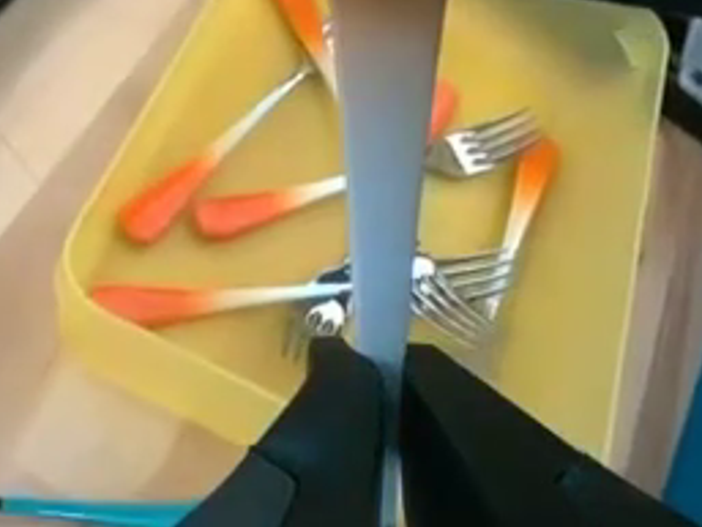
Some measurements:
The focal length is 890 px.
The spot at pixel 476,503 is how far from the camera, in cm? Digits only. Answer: 7.2
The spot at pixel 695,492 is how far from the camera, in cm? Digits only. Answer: 36.2
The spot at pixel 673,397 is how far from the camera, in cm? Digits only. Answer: 41.1
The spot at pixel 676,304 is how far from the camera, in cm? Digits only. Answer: 43.5
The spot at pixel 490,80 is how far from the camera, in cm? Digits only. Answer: 43.1
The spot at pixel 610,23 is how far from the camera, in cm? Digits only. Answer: 41.4
